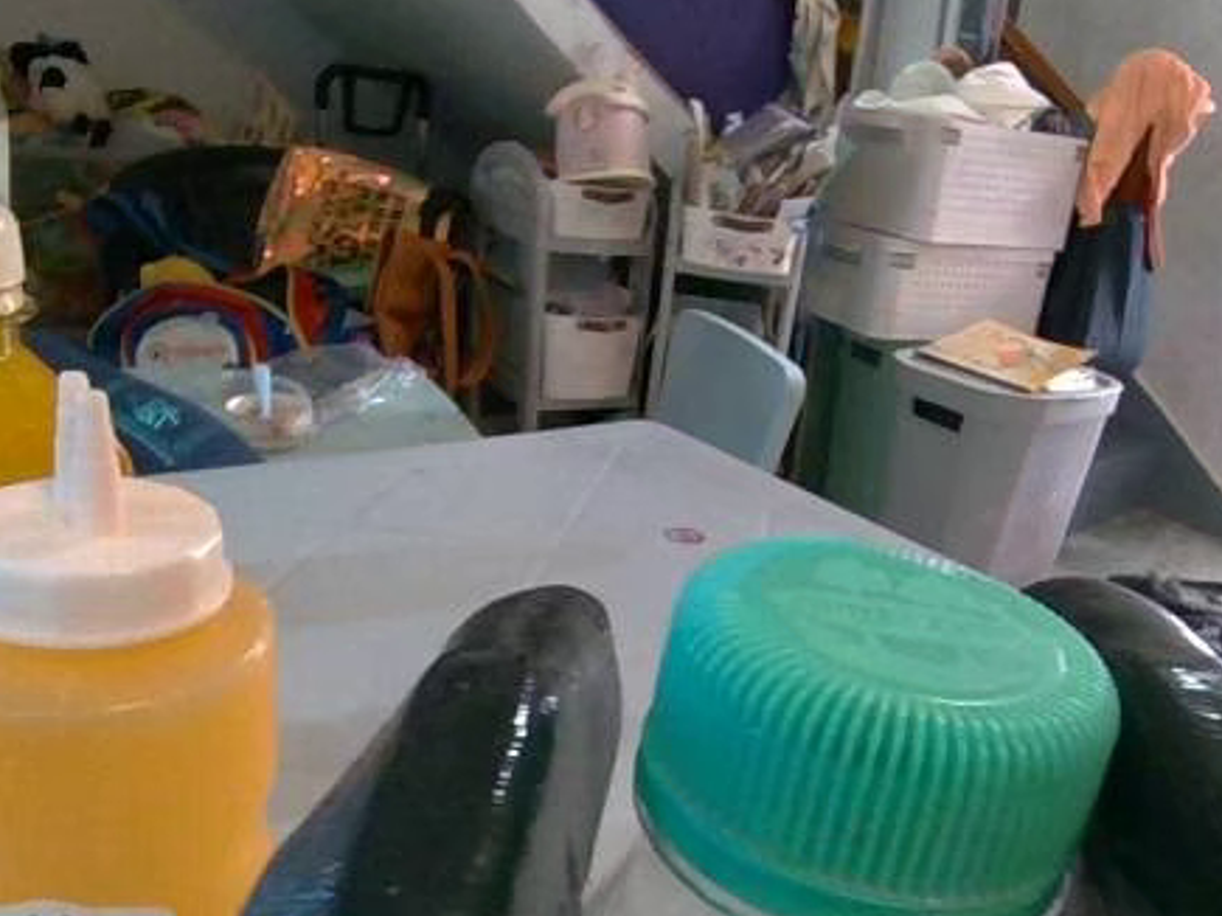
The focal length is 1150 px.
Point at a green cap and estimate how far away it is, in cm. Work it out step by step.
Pixel: (880, 729)
Edges: (657, 688), (1088, 806)
Size in the image = sqrt((1088 - 657)^2 + (806 - 688)^2) = 447 px
True size: about 2.9 cm
Depth = focal length * true size / size in the image = 1150 * 2.9 / 447 = 7.5 cm
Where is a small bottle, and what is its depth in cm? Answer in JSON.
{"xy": [82, 670], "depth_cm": 16.5}
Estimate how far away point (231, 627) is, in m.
0.182
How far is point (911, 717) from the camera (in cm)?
6.8
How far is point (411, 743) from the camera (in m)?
0.069
